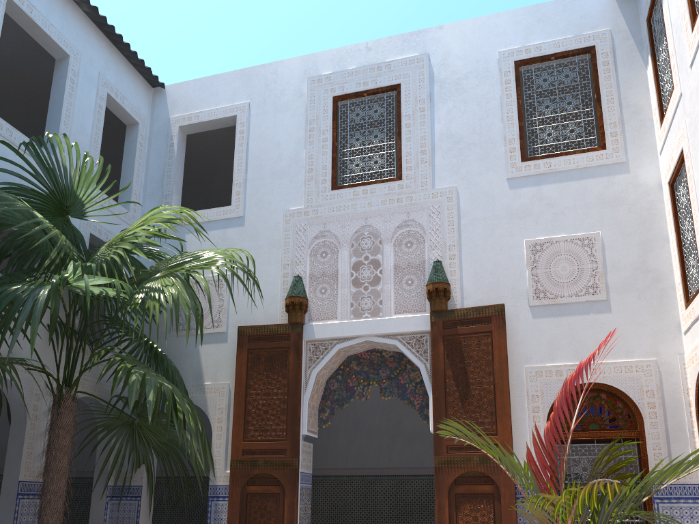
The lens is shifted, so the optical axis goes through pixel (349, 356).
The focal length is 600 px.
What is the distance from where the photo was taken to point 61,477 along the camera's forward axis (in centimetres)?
399

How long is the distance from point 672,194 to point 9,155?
4.84 meters

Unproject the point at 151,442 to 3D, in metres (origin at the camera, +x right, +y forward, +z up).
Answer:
(-1.70, 5.11, -0.74)

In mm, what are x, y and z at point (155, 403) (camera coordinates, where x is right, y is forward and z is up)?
(-1471, 4544, -358)

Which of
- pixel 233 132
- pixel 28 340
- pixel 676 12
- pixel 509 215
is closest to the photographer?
pixel 676 12

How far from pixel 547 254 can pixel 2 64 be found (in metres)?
5.57

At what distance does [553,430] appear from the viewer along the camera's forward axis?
3.53 m

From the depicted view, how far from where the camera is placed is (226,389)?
5165 mm

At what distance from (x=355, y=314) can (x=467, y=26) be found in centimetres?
280

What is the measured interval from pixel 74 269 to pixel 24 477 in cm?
196

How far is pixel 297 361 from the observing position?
4950 mm

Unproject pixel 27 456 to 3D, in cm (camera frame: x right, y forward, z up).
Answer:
(-237, 440, -74)

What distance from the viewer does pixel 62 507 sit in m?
4.04

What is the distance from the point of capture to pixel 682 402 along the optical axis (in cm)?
412

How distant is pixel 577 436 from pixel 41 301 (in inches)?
140

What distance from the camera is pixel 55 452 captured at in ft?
13.3

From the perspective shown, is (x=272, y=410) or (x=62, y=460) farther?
(x=272, y=410)

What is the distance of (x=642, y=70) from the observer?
4766mm

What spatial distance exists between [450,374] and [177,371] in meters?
2.11

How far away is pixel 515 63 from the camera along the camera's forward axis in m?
5.11

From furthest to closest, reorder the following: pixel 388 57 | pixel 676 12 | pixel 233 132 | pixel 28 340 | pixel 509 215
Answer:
pixel 233 132, pixel 388 57, pixel 509 215, pixel 28 340, pixel 676 12

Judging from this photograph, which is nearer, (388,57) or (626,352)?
(626,352)

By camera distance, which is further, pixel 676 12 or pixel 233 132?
pixel 233 132
